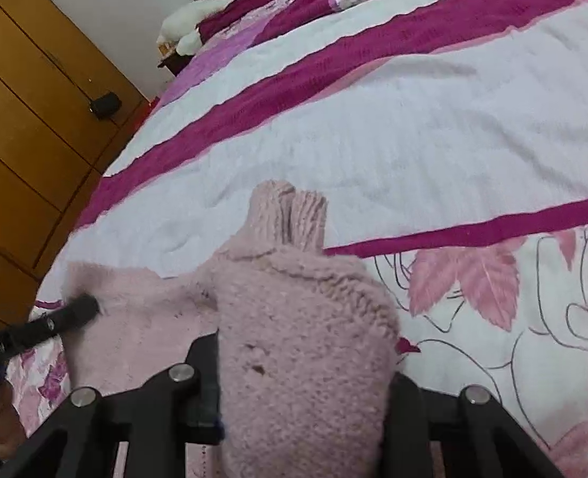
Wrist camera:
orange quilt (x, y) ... No orange quilt in this image.
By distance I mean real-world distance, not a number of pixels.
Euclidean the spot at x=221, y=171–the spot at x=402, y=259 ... 24 centimeters.
